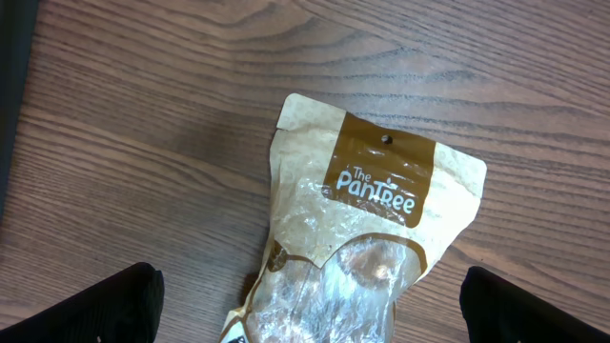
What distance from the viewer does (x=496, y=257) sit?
0.245 m

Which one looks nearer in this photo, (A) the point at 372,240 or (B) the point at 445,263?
(A) the point at 372,240

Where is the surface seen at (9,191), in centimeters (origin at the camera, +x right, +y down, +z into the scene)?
(-23.1, 1.4, 23.8)

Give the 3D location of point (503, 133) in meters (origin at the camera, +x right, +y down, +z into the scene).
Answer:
(0.145, -0.029, 0.226)

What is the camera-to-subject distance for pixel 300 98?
0.222 meters

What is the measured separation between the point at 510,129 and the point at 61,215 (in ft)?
1.149

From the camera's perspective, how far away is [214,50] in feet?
0.713

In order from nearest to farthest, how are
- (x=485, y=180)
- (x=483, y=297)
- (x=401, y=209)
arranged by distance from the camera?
(x=483, y=297) < (x=401, y=209) < (x=485, y=180)

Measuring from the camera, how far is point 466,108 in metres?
0.223

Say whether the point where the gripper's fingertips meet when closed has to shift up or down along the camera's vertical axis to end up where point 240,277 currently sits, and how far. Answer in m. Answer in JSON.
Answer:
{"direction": "down", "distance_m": 0.052}

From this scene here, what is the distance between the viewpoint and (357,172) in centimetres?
20.7

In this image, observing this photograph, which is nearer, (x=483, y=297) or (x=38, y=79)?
(x=483, y=297)

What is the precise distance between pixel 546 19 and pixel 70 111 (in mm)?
346

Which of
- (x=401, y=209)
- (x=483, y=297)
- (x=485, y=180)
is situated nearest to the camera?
(x=483, y=297)

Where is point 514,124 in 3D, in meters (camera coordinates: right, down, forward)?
(0.152, -0.035, 0.225)

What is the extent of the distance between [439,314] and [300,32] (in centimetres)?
24.8

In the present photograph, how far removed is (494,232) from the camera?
0.790ft

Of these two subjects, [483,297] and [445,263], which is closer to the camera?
[483,297]

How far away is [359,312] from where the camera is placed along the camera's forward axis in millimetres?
219

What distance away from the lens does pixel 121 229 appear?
0.244 m

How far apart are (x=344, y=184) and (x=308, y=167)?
27 millimetres

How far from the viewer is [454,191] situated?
0.702 ft

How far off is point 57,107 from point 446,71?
0.932 ft

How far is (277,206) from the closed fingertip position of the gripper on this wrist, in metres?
0.120

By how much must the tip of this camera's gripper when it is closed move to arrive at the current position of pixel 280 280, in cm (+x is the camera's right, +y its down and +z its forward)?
(-1.7, 4.2, 12.2)

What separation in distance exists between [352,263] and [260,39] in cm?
16.9

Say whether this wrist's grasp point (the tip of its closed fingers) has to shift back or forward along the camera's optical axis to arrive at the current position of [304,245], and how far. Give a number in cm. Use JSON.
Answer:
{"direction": "forward", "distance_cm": 11.8}
